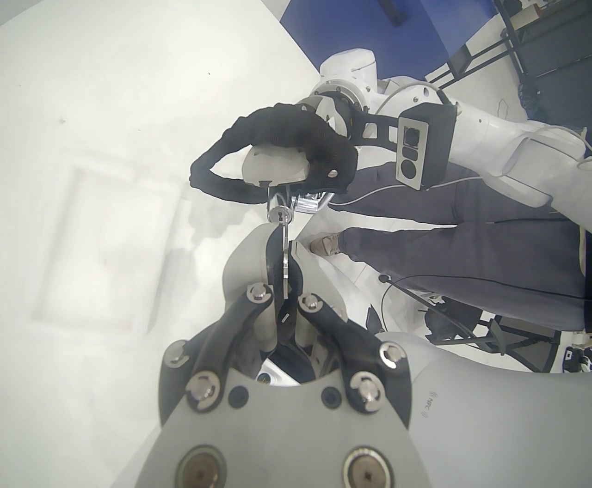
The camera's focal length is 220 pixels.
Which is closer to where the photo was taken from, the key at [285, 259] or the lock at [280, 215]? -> key
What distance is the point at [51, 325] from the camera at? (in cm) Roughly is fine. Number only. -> 27
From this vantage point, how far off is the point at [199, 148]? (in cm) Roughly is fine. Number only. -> 40
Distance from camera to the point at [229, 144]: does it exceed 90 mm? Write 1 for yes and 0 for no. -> 1
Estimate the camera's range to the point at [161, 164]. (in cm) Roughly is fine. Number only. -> 37
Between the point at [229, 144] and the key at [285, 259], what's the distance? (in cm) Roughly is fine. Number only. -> 13
